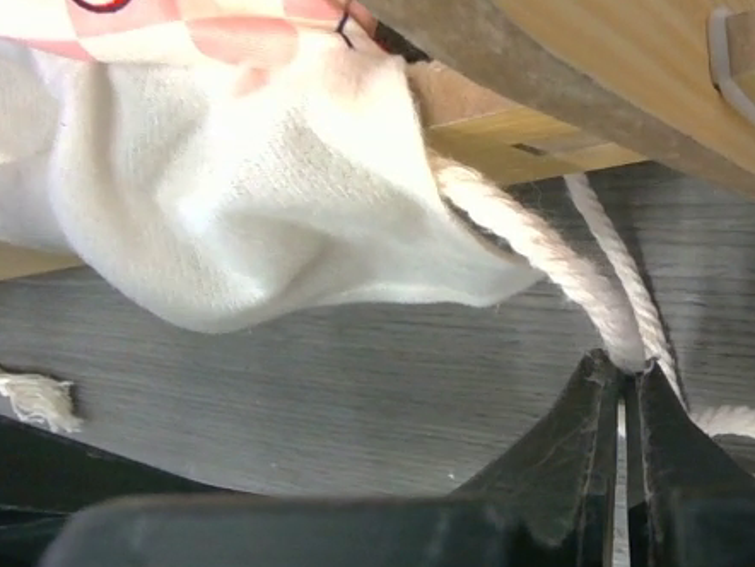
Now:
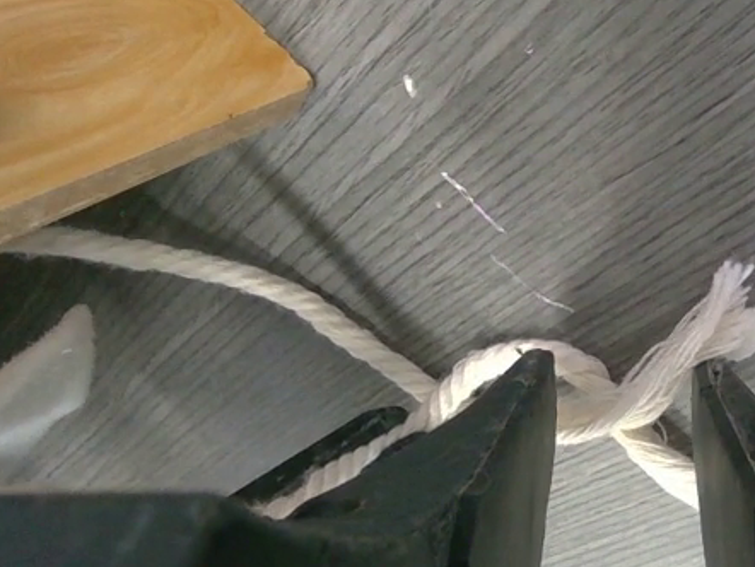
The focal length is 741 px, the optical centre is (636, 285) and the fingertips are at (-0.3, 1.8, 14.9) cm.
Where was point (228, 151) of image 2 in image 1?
[727, 191]
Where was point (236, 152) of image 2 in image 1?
[732, 198]
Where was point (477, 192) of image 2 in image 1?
out of view
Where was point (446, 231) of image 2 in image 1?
out of view
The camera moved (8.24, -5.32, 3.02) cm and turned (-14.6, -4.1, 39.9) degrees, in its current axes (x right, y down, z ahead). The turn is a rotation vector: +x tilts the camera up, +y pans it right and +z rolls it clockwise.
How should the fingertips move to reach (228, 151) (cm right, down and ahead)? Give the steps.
In image 1: (727, 191)
Lens distortion: small
Without the rotation = (727, 191) rotated by (14.6, 4.1, -39.9) degrees = (630, -57)
Disparity in x = 630 - 228 = 402 px
Pixels from centre = 630 - 636 = -6 px
Depth = (focal length · move right - pixels from centre · move ahead) / disparity = (741 · 8.24 - (-6) · 3.02) / 402 = (6105.84 - (-18.12)) / 402 = 6123.96 / 402 = 15.2 cm
Right of the camera = (x - centre x) · depth / focal length = (228 - 636) · 15.2 / 741 = -8.4 cm
Down from the camera = (y - centre y) · depth / focal length = (151 - 285) · 15.2 / 741 = -2.7 cm
Offset = (right, down, depth) - fingertips = (-8.4, -2.7, 15.2) - (-0.3, 1.8, 14.9) = (-8.1, -4.5, 0.3) cm
Between the fingers? no
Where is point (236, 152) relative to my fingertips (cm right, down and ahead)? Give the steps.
In image 1: (732, 198)
Lens distortion: small
Without the rotation = (732, 198) rotated by (14.6, 4.1, -39.9) degrees = (639, -55)
Disparity in x = 639 - 236 = 403 px
Pixels from centre = 639 - 636 = 3 px
Depth = (focal length · move right - pixels from centre · move ahead) / disparity = (741 · 8.24 - 3 · 3.02) / 403 = (6105.84 - 9.06) / 403 = 6096.78 / 403 = 15.1 cm
Right of the camera = (x - centre x) · depth / focal length = (236 - 636) · 15.1 / 741 = -8.2 cm
Down from the camera = (y - centre y) · depth / focal length = (152 - 285) · 15.1 / 741 = -2.7 cm
Offset = (right, down, depth) - fingertips = (-8.2, -2.7, 15.1) - (-0.3, 1.8, 14.9) = (-7.9, -4.5, 0.2) cm
Between the fingers? no
